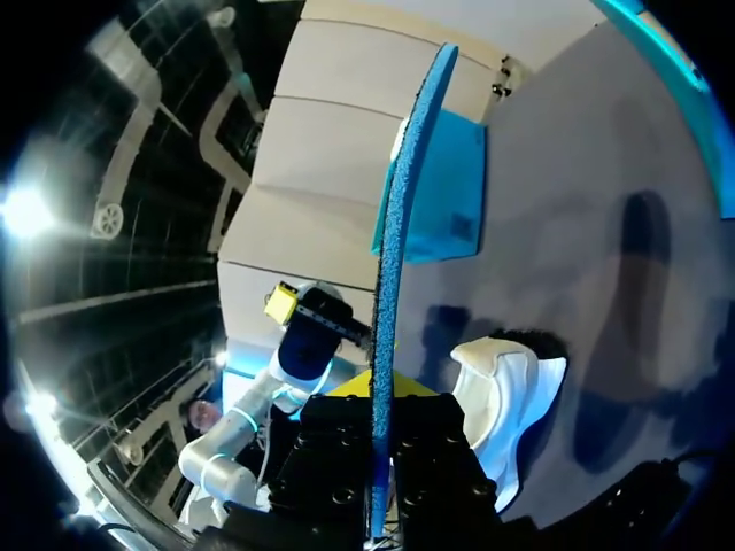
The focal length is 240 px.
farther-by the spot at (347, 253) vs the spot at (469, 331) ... 135.3cm
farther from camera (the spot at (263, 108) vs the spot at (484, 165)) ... the spot at (263, 108)
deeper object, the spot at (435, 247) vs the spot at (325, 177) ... the spot at (325, 177)
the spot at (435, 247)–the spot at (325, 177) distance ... 165.9cm
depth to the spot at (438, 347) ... 49.8cm
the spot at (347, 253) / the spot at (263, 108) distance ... 543.3cm
